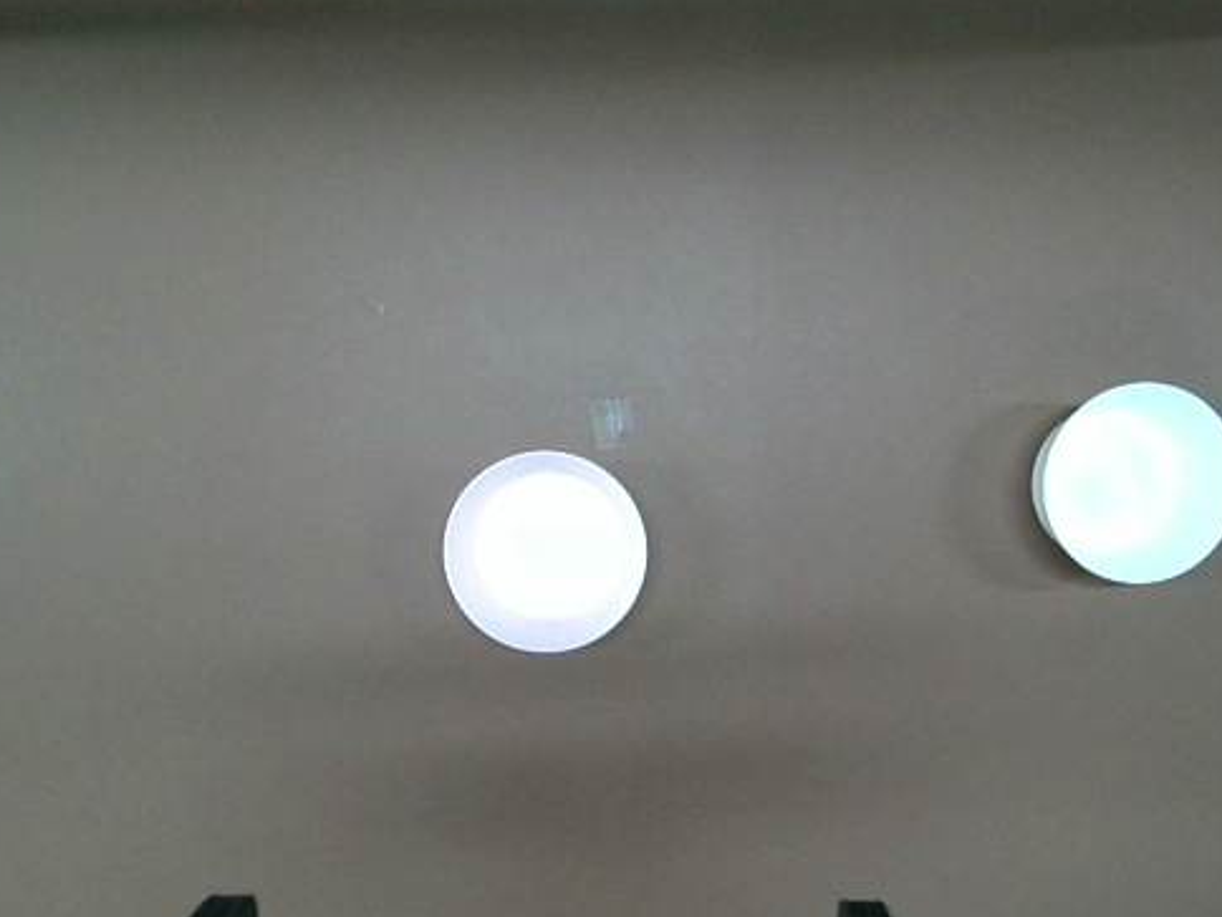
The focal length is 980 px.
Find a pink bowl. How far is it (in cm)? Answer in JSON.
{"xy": [546, 551], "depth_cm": 62.1}
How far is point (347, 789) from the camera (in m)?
0.633
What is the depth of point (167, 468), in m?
0.615
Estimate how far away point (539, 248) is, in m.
0.604
